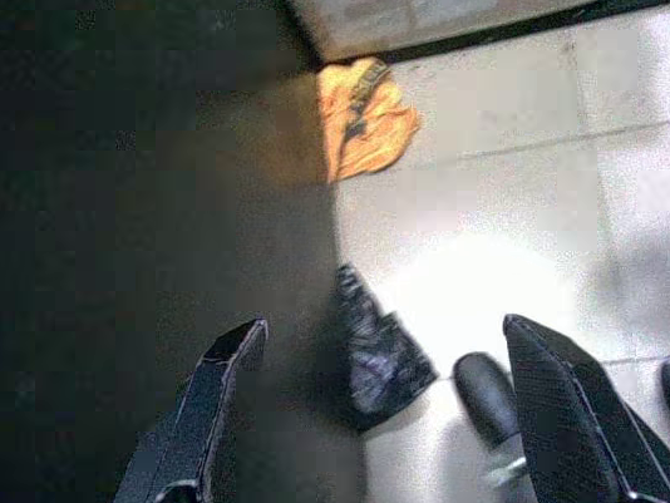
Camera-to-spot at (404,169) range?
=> about 0.713 metres
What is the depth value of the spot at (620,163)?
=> about 0.663 metres
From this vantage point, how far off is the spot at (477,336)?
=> about 0.658 metres
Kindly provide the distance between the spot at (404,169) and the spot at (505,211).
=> about 0.145 metres
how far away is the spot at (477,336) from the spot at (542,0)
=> about 0.421 metres
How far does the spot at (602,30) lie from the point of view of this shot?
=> about 0.693 metres
